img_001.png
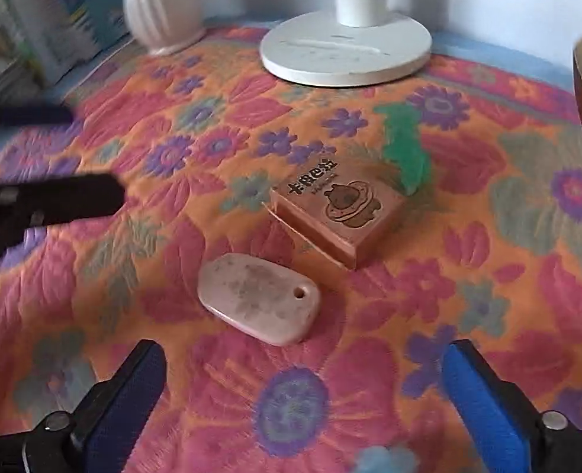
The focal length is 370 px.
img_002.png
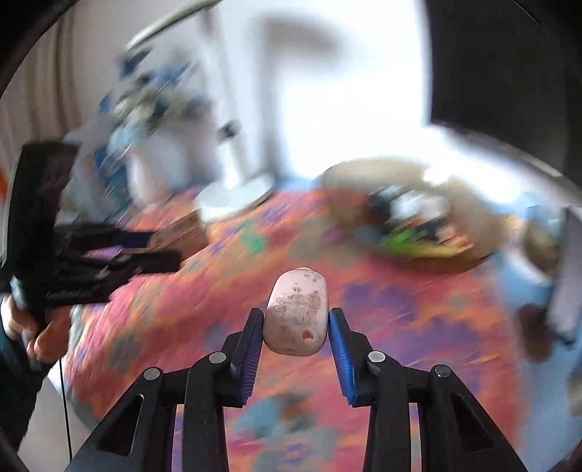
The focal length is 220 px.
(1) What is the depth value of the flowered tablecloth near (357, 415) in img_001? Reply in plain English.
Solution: That's 0.127m.
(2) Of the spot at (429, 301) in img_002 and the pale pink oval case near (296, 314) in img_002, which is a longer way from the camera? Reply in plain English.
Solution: That's the spot at (429, 301) in img_002.
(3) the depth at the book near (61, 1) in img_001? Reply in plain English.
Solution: The camera is 0.374m from the book near (61, 1) in img_001.
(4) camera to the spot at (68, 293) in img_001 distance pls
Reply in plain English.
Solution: 0.186m.
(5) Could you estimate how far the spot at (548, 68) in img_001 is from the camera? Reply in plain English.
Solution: 0.256m or so.
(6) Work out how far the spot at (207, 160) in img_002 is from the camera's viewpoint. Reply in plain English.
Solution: Close to 0.510m.
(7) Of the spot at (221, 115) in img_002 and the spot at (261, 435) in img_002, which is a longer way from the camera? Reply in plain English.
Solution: I think the spot at (221, 115) in img_002.
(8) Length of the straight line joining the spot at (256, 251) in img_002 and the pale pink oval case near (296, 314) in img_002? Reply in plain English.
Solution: Somewhere around 0.202m.
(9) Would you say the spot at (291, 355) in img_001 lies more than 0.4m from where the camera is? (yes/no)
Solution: no
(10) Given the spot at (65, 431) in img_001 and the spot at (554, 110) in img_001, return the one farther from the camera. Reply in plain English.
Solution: I think the spot at (554, 110) in img_001.
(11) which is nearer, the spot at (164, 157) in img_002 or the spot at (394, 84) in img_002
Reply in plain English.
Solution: The spot at (394, 84) in img_002 sits closer.
